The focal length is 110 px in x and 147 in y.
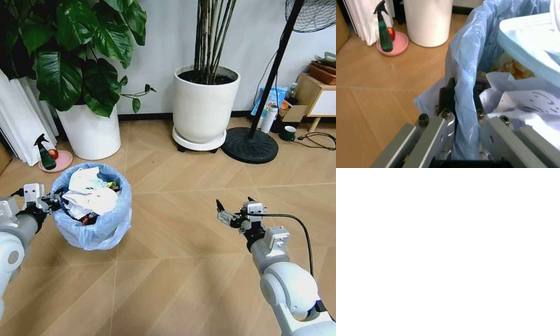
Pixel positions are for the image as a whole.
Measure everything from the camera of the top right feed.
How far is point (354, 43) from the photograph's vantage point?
77.8 centimetres

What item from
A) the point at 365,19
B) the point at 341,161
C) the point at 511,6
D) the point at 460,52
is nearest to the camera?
the point at 460,52

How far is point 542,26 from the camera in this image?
4.91 inches

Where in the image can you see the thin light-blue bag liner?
[466,87]

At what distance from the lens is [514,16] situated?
15.9 cm

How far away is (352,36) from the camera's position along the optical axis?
813mm

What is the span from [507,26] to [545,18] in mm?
43

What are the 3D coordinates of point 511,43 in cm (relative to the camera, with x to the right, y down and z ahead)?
(6.6, -3.1, 11.7)

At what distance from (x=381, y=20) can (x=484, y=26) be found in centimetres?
73.2

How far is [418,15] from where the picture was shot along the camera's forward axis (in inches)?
28.26

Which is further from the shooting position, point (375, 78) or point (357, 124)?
point (375, 78)

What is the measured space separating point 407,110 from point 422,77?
0.621 ft

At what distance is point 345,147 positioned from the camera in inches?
17.89

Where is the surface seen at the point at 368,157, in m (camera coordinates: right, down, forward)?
(-0.316, 0.219, 0.446)

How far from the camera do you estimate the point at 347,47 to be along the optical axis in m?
0.749

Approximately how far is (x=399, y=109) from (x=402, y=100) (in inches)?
1.56

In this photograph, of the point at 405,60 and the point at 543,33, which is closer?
the point at 543,33

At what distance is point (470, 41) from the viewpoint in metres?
0.106
